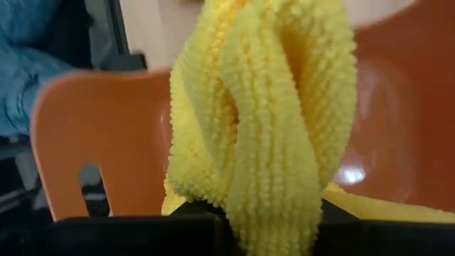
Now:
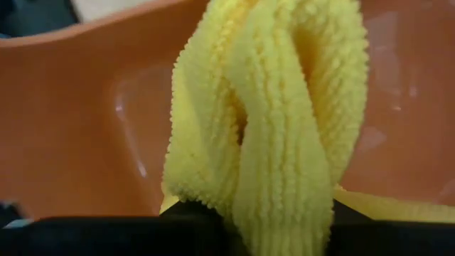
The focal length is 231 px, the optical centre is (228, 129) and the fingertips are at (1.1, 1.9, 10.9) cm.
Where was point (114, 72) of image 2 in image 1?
[159, 96]
